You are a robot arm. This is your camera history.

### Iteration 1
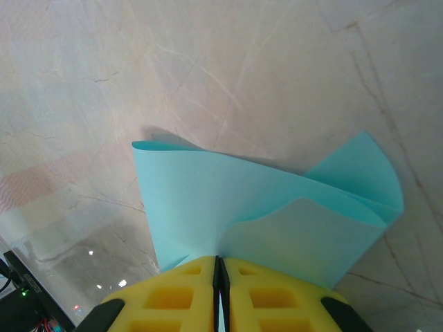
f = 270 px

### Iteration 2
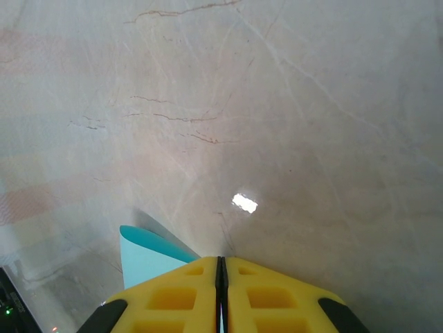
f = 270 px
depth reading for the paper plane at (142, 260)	12.0 centimeters
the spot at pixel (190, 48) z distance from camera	7.9 centimeters
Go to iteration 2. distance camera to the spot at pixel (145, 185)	11.2 centimeters
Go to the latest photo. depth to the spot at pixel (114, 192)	13.2 centimeters
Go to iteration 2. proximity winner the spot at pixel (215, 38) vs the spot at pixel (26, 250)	the spot at pixel (215, 38)
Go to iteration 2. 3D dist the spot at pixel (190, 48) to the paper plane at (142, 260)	9.0 centimeters
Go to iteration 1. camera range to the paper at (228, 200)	7.8 centimeters
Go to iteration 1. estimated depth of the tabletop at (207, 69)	6.6 centimeters
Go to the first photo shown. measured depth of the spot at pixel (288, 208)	6.7 centimeters
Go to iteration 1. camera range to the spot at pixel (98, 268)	18.2 centimeters
